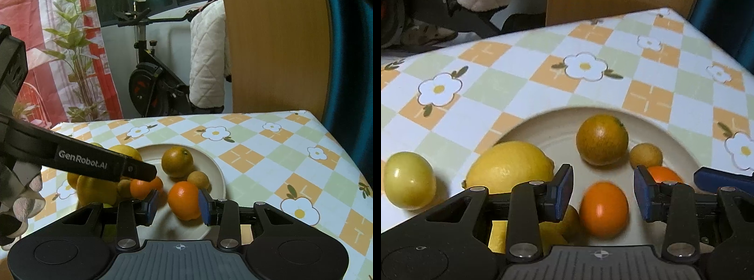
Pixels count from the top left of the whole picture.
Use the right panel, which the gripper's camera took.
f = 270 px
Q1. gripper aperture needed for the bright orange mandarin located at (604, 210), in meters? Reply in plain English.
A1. The physical width of the bright orange mandarin located at (604, 210) comes out to 0.035 meters.

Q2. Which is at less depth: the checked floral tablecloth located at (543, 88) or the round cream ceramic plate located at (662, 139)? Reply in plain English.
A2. Weighing the checked floral tablecloth located at (543, 88) against the round cream ceramic plate located at (662, 139) for camera distance, the nearer is the round cream ceramic plate.

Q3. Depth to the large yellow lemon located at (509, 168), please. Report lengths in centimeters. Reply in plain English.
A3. From the viewpoint of this photo, the large yellow lemon located at (509, 168) is 15.8 centimeters away.

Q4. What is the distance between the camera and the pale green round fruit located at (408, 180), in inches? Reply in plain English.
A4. The camera is separated from the pale green round fruit located at (408, 180) by 6.0 inches.

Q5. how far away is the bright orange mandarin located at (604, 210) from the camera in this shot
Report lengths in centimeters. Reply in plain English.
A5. Along the camera's viewing axis, the bright orange mandarin located at (604, 210) is 17.1 centimeters out.

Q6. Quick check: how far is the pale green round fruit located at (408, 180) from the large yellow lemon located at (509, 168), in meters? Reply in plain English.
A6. The 3D distance between the pale green round fruit located at (408, 180) and the large yellow lemon located at (509, 168) comes to 0.083 meters.

